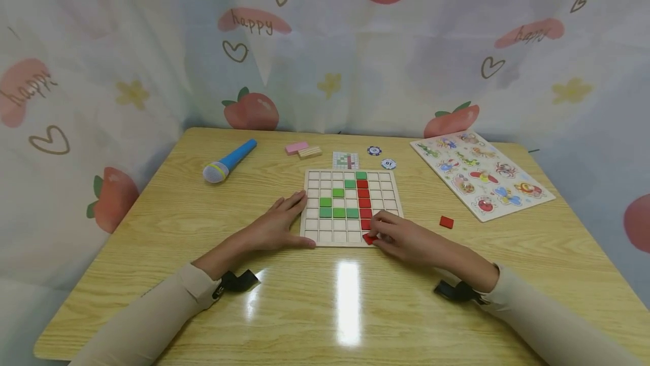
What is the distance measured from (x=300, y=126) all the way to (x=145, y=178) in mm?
431

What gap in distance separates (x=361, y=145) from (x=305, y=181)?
0.211 metres

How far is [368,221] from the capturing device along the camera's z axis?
50.4 cm

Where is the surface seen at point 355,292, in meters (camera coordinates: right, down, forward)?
(0.055, 0.213, 0.410)

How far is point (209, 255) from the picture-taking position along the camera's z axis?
1.218 feet

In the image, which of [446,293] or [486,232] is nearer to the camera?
[446,293]

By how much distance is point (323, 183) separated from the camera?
57.3cm

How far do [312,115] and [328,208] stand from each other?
0.301 m

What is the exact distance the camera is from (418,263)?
1.285 feet

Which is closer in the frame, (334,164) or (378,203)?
(378,203)

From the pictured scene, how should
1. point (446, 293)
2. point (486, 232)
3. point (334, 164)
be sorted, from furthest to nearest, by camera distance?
point (334, 164), point (486, 232), point (446, 293)

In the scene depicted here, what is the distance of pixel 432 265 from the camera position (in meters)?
0.383

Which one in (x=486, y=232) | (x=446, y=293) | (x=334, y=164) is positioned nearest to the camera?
(x=446, y=293)

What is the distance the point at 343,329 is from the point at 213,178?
0.431 metres

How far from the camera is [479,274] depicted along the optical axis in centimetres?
35.0

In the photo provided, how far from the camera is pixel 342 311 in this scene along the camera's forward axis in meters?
0.393

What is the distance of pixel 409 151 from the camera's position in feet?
2.150

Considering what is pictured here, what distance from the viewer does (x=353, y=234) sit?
1.592 ft

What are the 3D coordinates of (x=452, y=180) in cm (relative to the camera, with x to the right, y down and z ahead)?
(31.9, -0.4, 58.6)

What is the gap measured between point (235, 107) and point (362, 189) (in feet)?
1.430

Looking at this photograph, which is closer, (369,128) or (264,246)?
(264,246)

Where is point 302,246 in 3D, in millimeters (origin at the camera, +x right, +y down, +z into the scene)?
(-40, 134, 447)

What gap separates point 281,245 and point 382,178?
305mm
